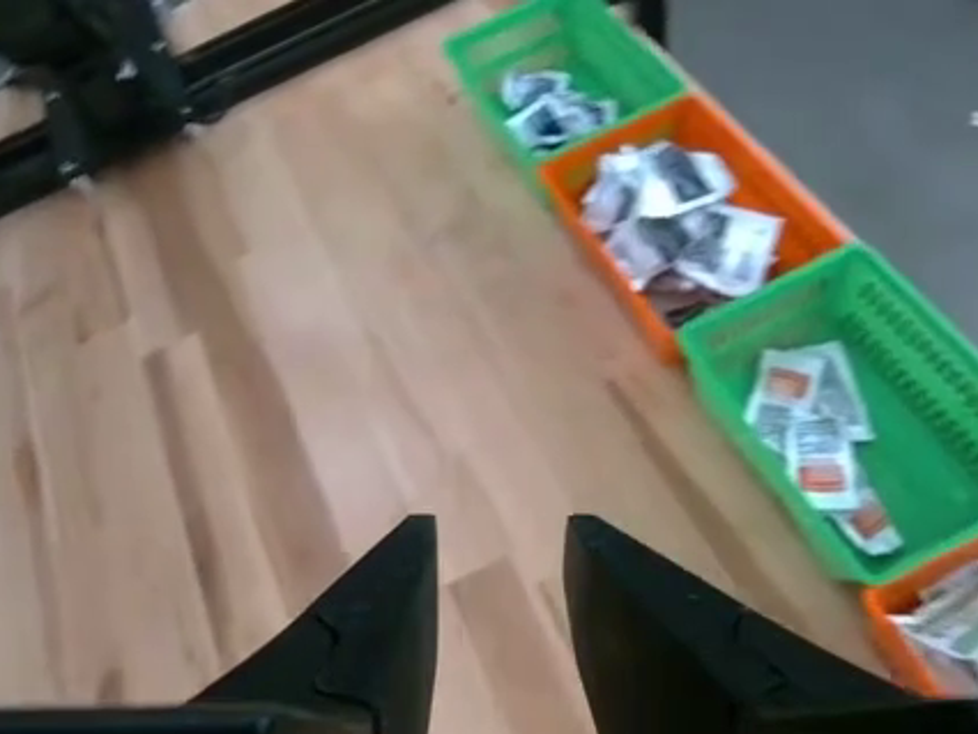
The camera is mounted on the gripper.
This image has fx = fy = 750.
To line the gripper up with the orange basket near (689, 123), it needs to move 14.6 centimetres to the right.
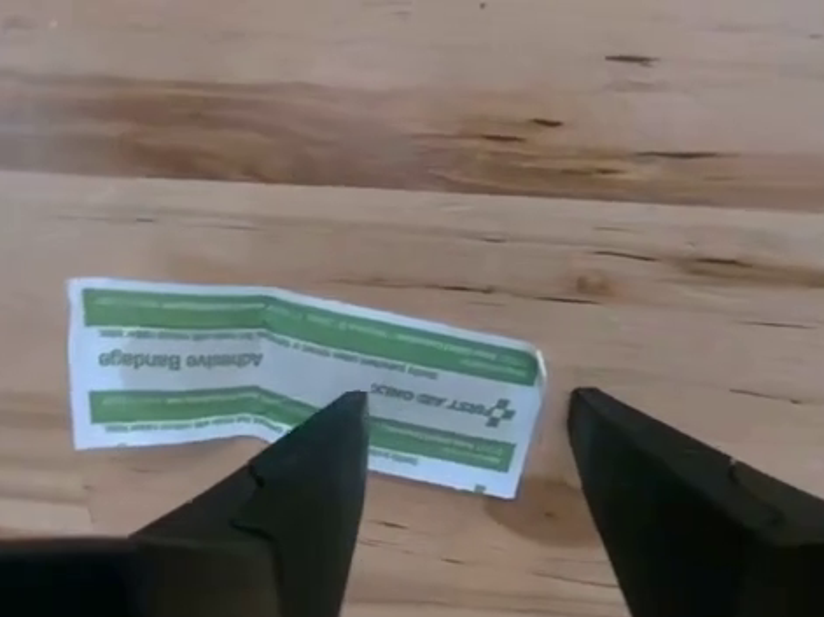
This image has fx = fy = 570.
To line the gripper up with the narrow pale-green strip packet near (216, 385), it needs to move 5.3 centimetres to the left.
